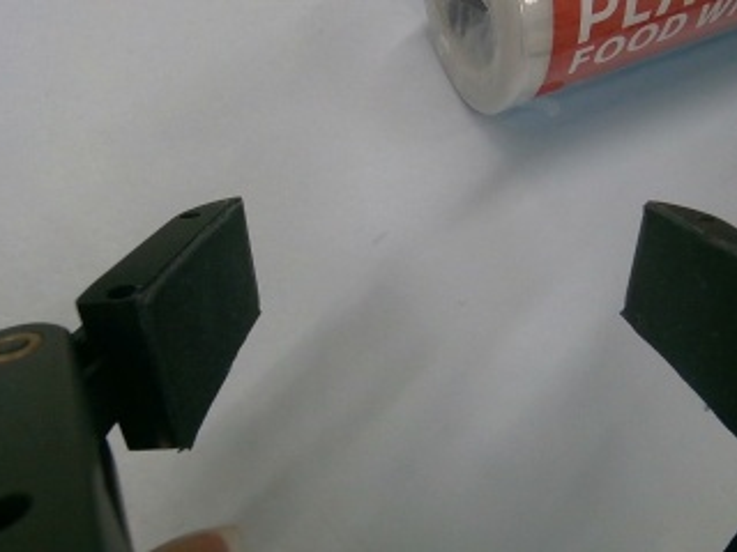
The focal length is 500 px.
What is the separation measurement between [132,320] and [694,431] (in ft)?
0.493

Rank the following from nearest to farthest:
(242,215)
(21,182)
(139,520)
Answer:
(242,215) < (139,520) < (21,182)

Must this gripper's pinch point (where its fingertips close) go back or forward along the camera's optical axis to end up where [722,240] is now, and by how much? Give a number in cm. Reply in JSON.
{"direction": "back", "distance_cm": 3.2}

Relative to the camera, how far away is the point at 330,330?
0.477ft

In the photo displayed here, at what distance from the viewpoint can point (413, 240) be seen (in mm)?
153

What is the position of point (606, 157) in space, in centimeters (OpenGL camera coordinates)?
(8.0, 4.0, -16.2)

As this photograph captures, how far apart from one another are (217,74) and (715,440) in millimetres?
192

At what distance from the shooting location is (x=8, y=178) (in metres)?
0.157

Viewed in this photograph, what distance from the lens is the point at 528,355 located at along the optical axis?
5.68 inches

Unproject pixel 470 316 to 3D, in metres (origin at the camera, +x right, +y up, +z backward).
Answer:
(0.031, -0.012, -0.147)

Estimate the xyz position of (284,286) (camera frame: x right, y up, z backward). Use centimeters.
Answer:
(-2.4, -0.3, -14.8)

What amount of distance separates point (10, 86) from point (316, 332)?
0.404 ft

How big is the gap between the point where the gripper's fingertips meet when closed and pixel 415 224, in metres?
0.049

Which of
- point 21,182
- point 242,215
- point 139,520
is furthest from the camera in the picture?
point 21,182

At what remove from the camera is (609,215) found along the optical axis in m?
0.156

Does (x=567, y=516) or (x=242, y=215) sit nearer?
(x=242, y=215)

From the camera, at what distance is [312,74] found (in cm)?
16.8

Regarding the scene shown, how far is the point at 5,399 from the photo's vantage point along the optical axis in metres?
0.063

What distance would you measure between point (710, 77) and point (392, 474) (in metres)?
0.178

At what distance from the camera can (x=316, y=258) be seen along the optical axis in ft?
0.495

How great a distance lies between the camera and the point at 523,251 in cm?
15.3

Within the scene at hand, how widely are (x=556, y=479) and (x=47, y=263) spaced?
15.6cm

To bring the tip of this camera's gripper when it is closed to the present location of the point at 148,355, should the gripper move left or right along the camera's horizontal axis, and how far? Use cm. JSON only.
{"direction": "left", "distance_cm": 4.6}

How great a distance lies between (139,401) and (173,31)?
0.141 metres

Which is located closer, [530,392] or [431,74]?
[530,392]

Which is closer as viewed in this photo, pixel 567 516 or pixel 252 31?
pixel 567 516

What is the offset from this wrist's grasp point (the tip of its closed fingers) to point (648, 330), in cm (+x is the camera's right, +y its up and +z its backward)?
(3.9, -1.5, 1.5)
